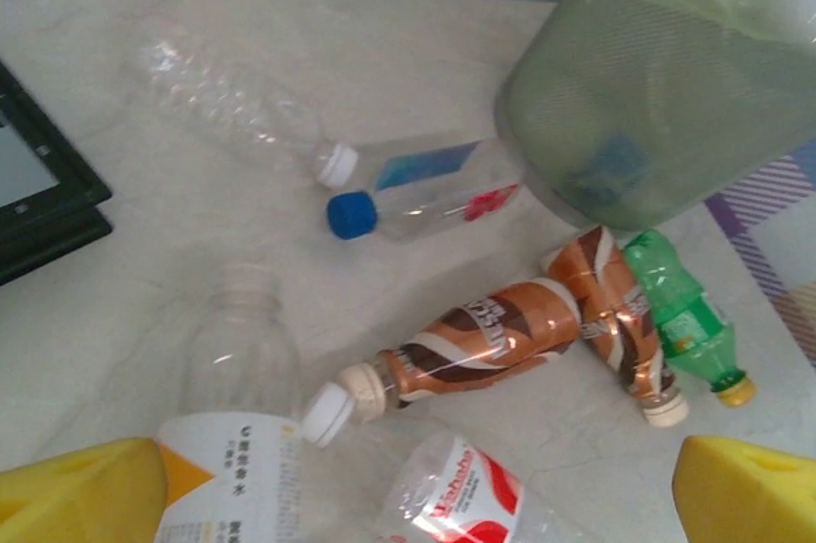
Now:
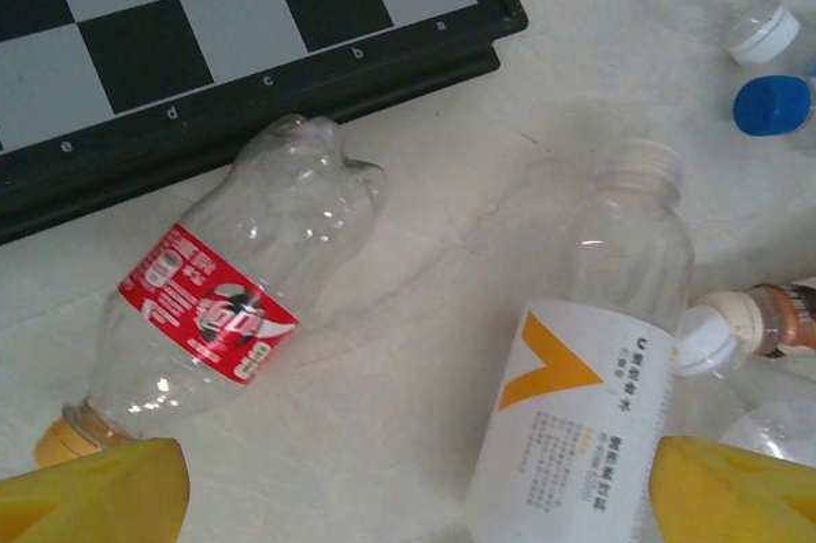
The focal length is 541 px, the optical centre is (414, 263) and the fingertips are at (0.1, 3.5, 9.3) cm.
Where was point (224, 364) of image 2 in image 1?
out of view
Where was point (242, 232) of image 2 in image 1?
out of view
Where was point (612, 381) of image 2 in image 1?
[223, 473]
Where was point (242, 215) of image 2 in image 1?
out of view
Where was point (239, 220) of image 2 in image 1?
out of view
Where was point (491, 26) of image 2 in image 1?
[75, 200]
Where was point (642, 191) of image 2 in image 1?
[247, 306]
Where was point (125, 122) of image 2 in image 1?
out of view
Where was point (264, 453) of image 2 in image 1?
out of view
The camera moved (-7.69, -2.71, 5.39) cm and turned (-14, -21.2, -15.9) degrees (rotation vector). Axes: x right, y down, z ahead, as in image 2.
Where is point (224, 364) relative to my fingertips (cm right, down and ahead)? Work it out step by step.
Match in image 1: out of view, so can't triangulate
Depth by eye ≈ 18.6 cm
Right of the camera = (x - centre x) · depth / focal length = (224 - 414) · 18.6 / 541 = -6.5 cm
Down from the camera = (y - centre y) · depth / focal length = (364 - 263) · 18.6 / 541 = 3.5 cm
From the fingertips = (right, down, depth) - fingertips = (-6.5, 3.5, 18.6) - (0.1, 3.5, 9.3) = (-6.6, 0.0, 9.3) cm
Between the fingers? no
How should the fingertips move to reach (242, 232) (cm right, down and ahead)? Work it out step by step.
Match in image 1: out of view, so can't triangulate
Depth by eye ≈ 19.5 cm
Right of the camera = (x - centre x) · depth / focal length = (242 - 414) · 19.5 / 541 = -6.2 cm
Down from the camera = (y - centre y) · depth / focal length = (232 - 263) · 19.5 / 541 = -1.1 cm
From the fingertips = (right, down, depth) - fingertips = (-6.2, -1.1, 19.5) - (0.1, 3.5, 9.3) = (-6.3, -4.6, 10.2) cm
Between the fingers? no
